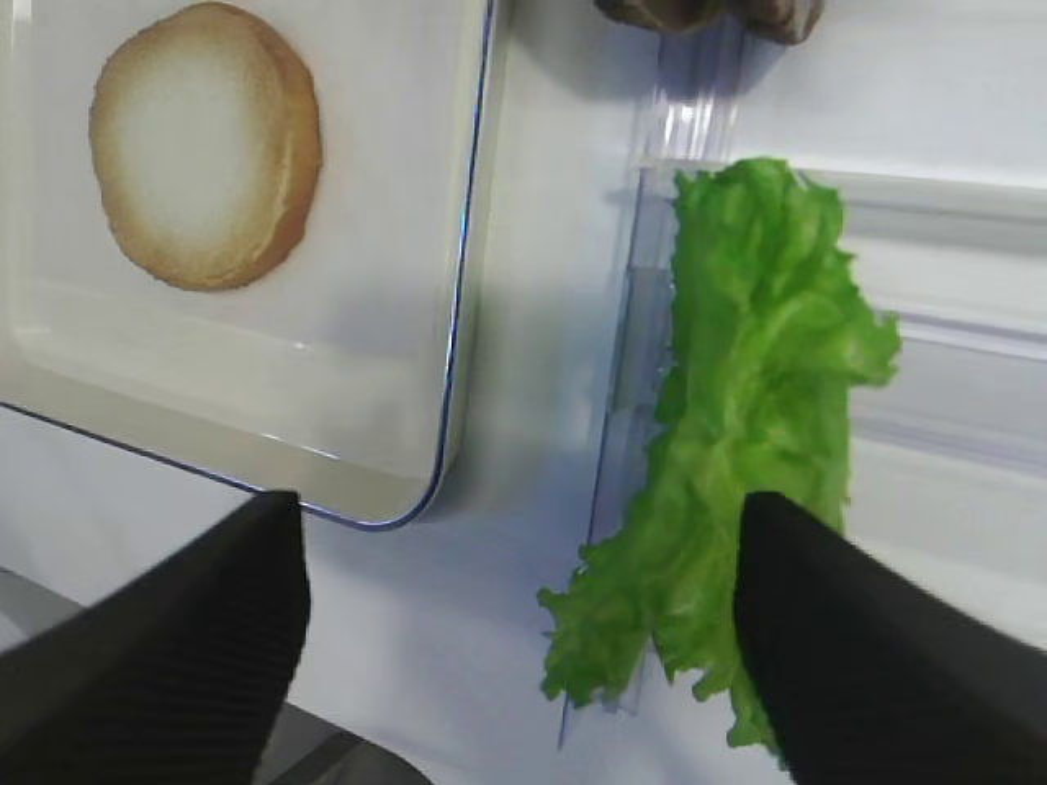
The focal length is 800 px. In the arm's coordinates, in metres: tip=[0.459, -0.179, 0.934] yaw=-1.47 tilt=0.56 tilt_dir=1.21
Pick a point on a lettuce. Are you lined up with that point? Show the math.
Lettuce: pixel (759, 426)
Spot straight below the gripper: (727, 408)
Error right in the image: about 0.025 m
Error up in the image: about 0.012 m, ignoring height (the point only appears below the landing spot because of the viewpoint)
Image right, in the arm's axes = (cos(yaw), sin(yaw)) = (cos(-1.47), sin(-1.47)) = (0.101, -0.995)
Image up, in the arm's axes = (-sin(yaw), cos(yaw)) = (0.995, 0.101)
Move = error right * image right + error up * image up = 0.025 * (0.101, -0.995) + 0.012 * (0.995, 0.101) = (0.014, -0.024) m
New position = tip + move = (0.459, -0.179) + (0.014, -0.024) = (0.473, -0.203) m
Distance to move = sqrt(0.014^2 + (-0.024)^2) = 0.028 m
Lined up (within 0.02 m)? 0.028 >= 0.02, so no
